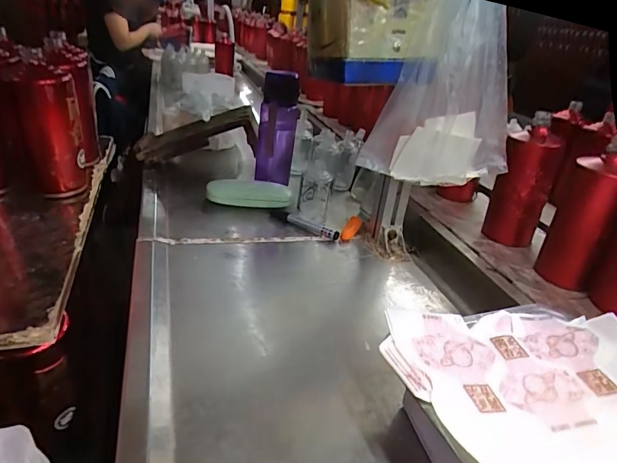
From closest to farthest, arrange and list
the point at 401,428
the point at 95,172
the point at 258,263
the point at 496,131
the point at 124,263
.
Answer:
1. the point at 401,428
2. the point at 496,131
3. the point at 258,263
4. the point at 95,172
5. the point at 124,263

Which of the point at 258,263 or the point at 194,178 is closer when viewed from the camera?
the point at 258,263

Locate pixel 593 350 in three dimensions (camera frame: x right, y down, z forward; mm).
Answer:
(300, 125, 447)

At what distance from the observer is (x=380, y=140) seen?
0.607 meters

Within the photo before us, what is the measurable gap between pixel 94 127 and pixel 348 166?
1.676ft

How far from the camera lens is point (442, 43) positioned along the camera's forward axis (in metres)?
0.525

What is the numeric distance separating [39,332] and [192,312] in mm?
183

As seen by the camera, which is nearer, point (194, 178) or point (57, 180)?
point (57, 180)

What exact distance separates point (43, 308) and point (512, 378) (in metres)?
0.454

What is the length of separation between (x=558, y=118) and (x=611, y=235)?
0.457 m

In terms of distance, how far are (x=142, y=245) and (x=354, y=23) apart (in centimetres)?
41.5

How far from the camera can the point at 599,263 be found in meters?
0.587

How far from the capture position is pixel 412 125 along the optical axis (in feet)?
1.922

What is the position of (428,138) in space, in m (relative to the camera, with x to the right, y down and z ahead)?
(0.163, -0.127, 0.579)

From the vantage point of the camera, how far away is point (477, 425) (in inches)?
13.43

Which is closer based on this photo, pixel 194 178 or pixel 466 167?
pixel 466 167

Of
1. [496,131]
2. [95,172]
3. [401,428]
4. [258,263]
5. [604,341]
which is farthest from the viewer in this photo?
[95,172]

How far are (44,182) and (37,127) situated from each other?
0.274 feet

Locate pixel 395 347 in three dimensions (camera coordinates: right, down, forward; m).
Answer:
(0.081, 0.108, 0.394)

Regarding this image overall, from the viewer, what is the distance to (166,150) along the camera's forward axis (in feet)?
2.859

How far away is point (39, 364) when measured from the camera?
1.431ft

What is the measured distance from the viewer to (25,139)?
22.60 inches

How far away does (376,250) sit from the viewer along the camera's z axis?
70.6cm
